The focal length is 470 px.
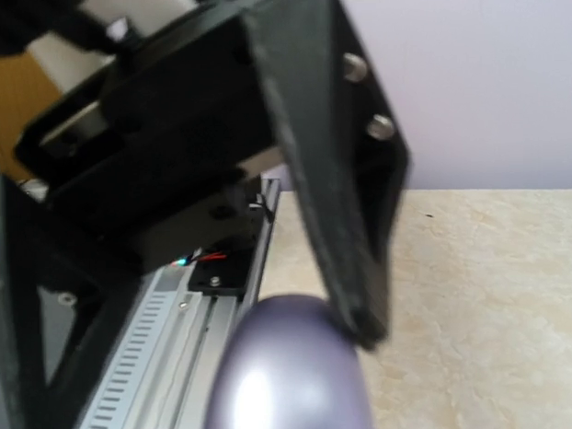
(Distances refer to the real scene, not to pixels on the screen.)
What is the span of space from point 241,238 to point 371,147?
469 millimetres

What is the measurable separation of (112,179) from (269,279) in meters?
0.420

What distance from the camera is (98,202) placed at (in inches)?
5.96

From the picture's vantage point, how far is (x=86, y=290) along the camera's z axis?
0.150 meters

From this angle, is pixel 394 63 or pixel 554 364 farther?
pixel 394 63

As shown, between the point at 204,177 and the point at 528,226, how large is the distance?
1.969 feet

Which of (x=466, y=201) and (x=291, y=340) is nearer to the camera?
(x=291, y=340)

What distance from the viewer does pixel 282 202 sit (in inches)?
28.84

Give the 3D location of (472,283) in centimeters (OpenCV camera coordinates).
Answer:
(21.7, 8.0, 52.2)

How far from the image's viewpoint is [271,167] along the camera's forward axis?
0.511 ft

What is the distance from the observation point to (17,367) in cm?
10.4

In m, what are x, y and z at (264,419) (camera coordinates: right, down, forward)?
(-0.003, 0.033, 0.073)

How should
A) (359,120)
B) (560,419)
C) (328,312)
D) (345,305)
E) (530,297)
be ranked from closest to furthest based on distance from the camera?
(345,305), (328,312), (359,120), (560,419), (530,297)

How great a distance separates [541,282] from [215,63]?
1.713 ft

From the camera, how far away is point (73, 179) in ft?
0.483

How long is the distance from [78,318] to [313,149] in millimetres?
108

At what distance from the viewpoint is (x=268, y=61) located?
0.310ft

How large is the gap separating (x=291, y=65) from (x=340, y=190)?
29mm

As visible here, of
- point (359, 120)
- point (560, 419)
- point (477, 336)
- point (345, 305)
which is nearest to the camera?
point (345, 305)

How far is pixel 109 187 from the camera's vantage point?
5.82 inches

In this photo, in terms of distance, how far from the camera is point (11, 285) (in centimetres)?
11.5

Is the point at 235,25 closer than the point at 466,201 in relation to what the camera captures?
Yes

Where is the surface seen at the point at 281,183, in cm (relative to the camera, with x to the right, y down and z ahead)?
(-0.7, -5.3, 80.7)
